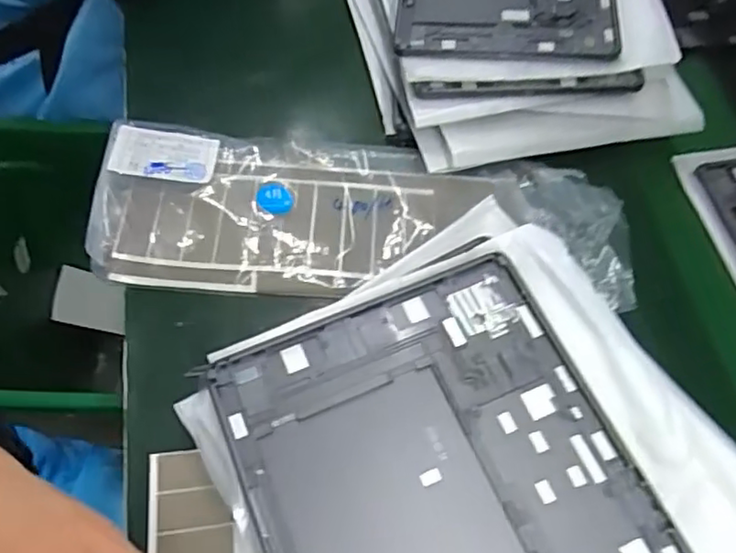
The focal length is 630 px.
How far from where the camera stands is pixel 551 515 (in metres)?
0.282

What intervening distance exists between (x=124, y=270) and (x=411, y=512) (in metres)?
0.254

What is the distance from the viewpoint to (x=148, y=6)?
645 millimetres

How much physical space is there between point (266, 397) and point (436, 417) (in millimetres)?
82

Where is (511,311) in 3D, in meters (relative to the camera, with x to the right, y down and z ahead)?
(0.074, 0.018, 0.325)

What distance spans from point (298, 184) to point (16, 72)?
0.409m

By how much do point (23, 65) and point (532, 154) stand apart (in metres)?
0.541

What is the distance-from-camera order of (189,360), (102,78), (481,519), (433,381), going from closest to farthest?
(481,519)
(433,381)
(189,360)
(102,78)

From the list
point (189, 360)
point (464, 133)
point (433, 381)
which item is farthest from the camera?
point (464, 133)

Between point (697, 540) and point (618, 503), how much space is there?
0.113 feet

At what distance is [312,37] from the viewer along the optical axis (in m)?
0.651

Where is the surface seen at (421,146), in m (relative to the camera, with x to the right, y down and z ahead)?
(0.040, -0.096, 0.466)

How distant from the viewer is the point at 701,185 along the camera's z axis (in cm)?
50.6

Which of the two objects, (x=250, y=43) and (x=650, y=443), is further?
(x=250, y=43)

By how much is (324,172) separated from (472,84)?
0.416 ft

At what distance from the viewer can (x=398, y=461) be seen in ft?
0.958

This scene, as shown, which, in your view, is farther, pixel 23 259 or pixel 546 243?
pixel 23 259

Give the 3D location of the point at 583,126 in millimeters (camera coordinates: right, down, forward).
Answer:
(159, -110, 464)

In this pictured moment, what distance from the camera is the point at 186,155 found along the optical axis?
443mm

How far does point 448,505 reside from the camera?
11.19 inches

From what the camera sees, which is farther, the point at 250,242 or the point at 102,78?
the point at 102,78

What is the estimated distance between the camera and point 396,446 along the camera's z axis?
0.295 meters

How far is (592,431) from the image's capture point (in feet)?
0.984
